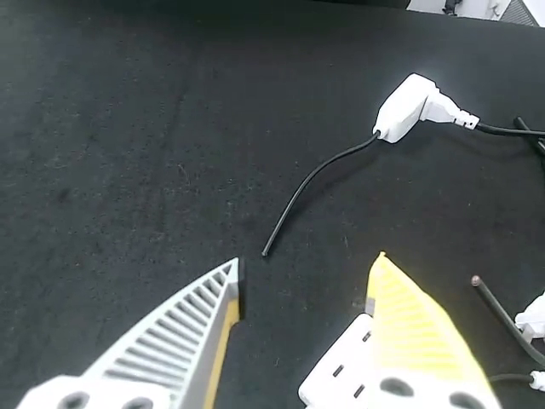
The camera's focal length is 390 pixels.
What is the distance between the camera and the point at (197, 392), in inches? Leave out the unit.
3.3

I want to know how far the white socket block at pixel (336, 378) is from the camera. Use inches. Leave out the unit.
6.9

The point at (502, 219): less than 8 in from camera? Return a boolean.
False

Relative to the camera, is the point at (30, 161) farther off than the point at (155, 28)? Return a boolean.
False

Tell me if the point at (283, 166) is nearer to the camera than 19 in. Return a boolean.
True

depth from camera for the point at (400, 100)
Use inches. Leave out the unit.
10.9

